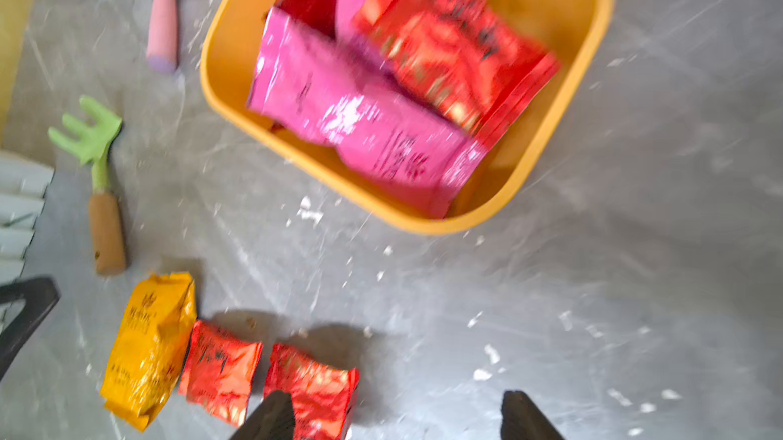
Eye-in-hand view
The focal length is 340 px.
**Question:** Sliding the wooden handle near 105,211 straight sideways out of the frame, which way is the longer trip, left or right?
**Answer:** right

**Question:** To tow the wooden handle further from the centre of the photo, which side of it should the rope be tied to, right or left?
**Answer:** left

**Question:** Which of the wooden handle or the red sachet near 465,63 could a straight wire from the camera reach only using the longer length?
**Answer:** the wooden handle

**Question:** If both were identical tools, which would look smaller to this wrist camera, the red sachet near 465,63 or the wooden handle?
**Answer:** the wooden handle

